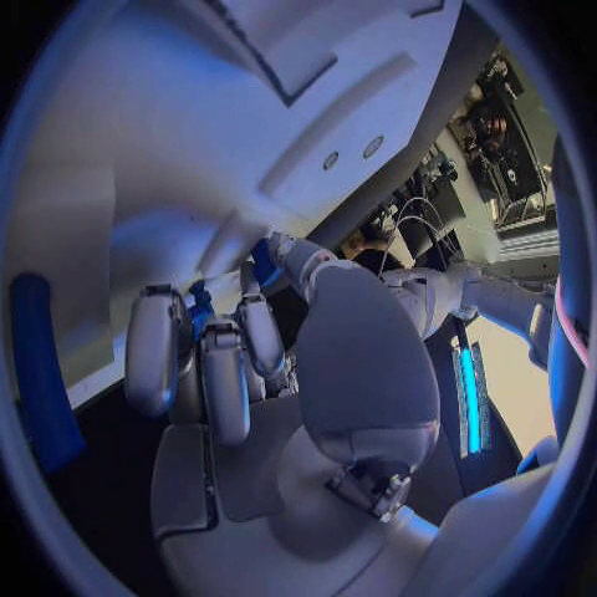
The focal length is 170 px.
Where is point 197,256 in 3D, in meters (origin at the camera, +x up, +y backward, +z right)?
(0.022, -0.099, -0.064)

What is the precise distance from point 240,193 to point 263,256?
52 mm

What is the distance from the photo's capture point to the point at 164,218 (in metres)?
0.058

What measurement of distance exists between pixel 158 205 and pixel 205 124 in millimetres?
32

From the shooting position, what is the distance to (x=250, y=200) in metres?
0.093

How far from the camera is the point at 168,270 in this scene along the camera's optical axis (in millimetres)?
85

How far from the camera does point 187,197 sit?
2.34 inches

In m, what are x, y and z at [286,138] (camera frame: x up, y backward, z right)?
(0.064, -0.070, -0.003)

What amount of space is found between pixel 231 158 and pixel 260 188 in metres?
0.030

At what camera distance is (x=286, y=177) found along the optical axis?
0.282 ft

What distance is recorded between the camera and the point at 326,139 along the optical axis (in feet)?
0.249

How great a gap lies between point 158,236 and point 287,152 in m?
0.074

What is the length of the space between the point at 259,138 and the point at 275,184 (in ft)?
0.093

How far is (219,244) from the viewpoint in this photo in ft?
0.328

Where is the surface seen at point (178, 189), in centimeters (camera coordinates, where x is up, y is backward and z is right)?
(3.5, -5.3, -4.7)

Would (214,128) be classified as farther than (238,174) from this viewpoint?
No

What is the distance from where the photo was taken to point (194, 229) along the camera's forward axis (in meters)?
0.078

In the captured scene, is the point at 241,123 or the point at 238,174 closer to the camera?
the point at 241,123

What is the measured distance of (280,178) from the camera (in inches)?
3.40

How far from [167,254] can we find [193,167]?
44 mm
